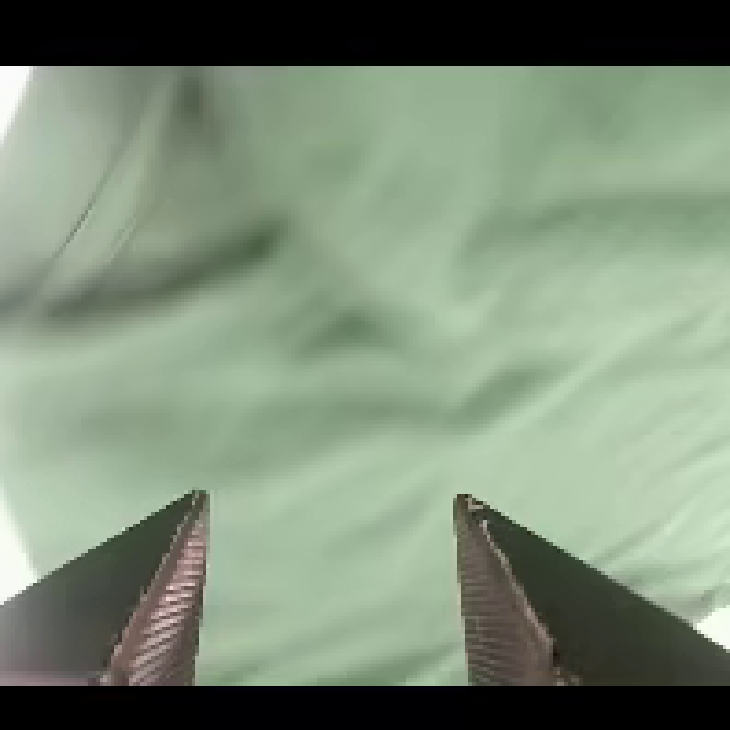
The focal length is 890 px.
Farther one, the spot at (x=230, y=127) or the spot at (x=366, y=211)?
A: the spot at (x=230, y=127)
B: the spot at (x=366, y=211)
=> B
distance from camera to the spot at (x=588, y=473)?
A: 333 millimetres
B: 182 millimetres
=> A
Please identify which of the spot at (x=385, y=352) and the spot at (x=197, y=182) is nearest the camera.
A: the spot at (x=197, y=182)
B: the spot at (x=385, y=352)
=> A
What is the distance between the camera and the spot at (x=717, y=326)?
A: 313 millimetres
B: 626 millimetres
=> A
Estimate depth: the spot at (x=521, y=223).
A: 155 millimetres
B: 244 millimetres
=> B
